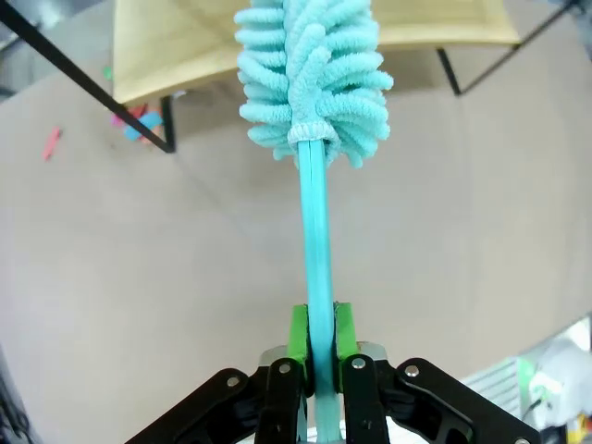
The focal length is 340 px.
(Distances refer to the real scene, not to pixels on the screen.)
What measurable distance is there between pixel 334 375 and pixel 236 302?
287mm

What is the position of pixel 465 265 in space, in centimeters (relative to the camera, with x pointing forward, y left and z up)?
(41.0, -21.9, -5.0)

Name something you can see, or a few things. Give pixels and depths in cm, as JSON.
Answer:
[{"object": "shelf", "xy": [177, 55], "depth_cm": 24.0}, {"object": "chenille duster", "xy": [314, 75], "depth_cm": 11.0}]

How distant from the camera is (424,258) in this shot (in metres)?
0.408

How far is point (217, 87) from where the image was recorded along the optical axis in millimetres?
405

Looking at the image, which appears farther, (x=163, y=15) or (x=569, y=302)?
(x=569, y=302)

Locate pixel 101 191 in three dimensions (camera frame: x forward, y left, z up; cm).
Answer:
(39.1, 26.7, 5.0)

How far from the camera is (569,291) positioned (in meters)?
0.419

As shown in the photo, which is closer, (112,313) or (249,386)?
(249,386)

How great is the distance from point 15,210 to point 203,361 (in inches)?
14.72

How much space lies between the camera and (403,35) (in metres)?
0.249

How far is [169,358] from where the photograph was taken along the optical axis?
388 mm

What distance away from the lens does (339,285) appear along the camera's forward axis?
40.1 cm

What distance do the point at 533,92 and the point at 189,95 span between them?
534 millimetres

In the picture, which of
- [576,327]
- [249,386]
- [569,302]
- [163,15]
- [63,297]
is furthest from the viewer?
[576,327]

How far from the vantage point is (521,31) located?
43.3cm

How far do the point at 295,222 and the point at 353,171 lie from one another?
0.314ft

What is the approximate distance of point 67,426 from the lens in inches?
14.68
